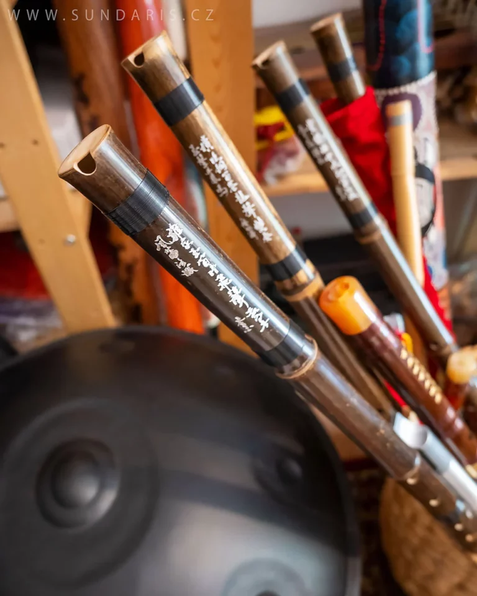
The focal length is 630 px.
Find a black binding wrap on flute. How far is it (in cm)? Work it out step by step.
Position in the image: (141, 206)
Edge pixels: (119, 228), (162, 184)
Size in pixels = √((162 − 119)² + (228 − 184)²) = 62 px
True size ≈ 3.2 cm
Distance = focal length × true size / size in pixels = 630 × 3.2 / 62 = 32.5 cm
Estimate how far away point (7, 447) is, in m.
0.51
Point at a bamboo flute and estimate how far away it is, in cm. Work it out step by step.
Position in the image: (243, 200)
Edge pixels: (144, 45), (386, 414)
Size in pixels = √((386 − 144)² + (414 − 45)²) = 441 px
True size ≈ 30.0 cm
Distance = focal length × true size / size in pixels = 630 × 30.0 / 441 = 42.9 cm
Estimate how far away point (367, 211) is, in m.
0.52
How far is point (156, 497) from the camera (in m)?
0.48
